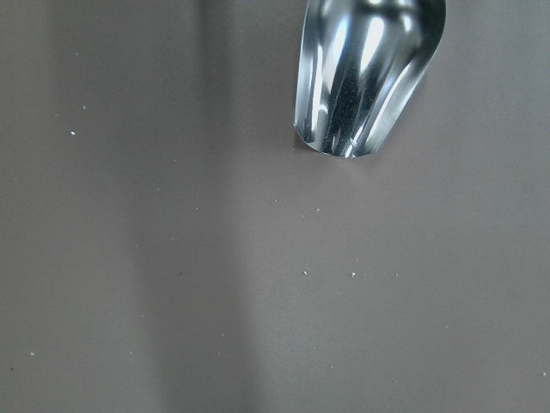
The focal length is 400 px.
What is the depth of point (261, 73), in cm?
32.1
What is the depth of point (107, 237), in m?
0.340
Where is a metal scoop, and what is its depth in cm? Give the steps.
Pixel: (369, 49)
Opposite edges: (299, 69), (418, 81)
Span in pixels = √((418 - 299)² + (81 - 69)²) = 120 px
Real span ≈ 8.9 cm
Distance from the camera = focal length × real span / span in pixels = 400 × 8.9 / 120 = 29.7 cm
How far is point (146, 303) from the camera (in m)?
0.346
